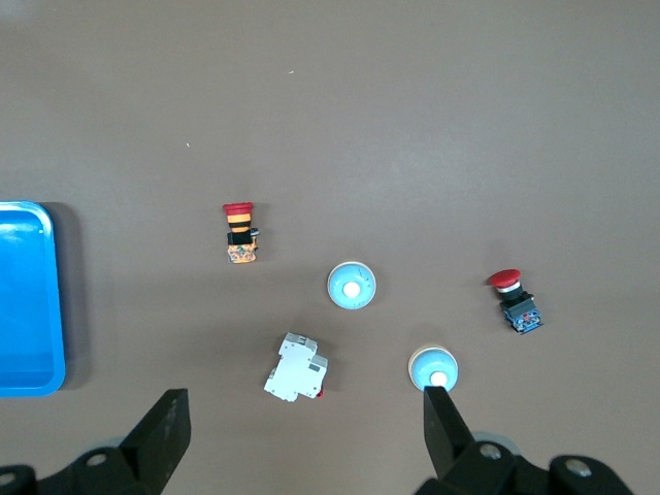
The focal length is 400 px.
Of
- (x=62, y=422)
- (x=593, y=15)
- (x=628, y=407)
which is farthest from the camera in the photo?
(x=62, y=422)

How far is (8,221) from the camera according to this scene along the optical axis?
0.542 meters

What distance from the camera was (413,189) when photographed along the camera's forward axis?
0.522 m

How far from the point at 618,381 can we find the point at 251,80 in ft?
2.071

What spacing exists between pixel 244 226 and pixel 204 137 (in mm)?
133

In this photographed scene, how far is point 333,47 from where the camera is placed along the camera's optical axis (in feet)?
1.673

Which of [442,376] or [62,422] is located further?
[62,422]

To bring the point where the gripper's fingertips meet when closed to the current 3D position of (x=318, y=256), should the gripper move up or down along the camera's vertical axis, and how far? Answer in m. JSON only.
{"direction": "up", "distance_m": 0.050}

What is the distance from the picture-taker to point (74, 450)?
574 mm

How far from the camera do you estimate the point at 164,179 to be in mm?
534

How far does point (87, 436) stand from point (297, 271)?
393 mm

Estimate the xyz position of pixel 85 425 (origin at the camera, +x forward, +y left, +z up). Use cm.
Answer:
(57.0, 35.7, -25.5)

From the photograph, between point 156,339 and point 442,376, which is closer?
point 442,376

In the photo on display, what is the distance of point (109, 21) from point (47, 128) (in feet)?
0.542

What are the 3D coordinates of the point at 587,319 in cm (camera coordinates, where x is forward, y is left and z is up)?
(52.7, -34.0, -9.3)

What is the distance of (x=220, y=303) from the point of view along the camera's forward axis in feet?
1.792

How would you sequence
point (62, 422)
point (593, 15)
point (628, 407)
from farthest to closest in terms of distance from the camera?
1. point (62, 422)
2. point (628, 407)
3. point (593, 15)

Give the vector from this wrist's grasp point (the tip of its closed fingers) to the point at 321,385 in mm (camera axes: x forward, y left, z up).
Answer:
(352, 3, -116)

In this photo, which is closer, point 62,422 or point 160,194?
point 160,194

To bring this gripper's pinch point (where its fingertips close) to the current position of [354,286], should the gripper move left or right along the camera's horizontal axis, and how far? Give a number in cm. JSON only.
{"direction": "right", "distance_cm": 3.8}

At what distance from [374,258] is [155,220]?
30.1 cm

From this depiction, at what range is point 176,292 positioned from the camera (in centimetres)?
54.7

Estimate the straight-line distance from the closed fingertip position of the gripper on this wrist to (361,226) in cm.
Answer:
38.0

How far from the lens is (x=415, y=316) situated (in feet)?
1.762

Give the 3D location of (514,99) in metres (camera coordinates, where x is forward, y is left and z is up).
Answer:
(0.506, -0.232, 0.191)

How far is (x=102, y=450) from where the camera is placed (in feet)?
0.347

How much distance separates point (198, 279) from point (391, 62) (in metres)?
0.384
